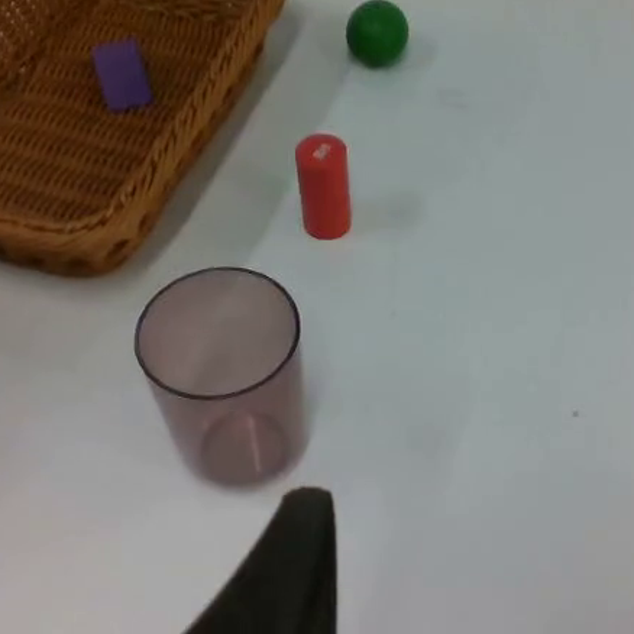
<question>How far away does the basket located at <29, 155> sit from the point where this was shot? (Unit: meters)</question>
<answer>The depth is 0.568 m.</answer>
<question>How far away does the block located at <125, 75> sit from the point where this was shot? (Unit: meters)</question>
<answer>The depth is 0.580 m.</answer>
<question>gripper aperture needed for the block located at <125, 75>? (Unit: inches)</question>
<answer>About 1.2 in, judging by the image.</answer>
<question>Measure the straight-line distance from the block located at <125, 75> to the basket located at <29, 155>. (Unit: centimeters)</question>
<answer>Close to 8.0 cm.</answer>
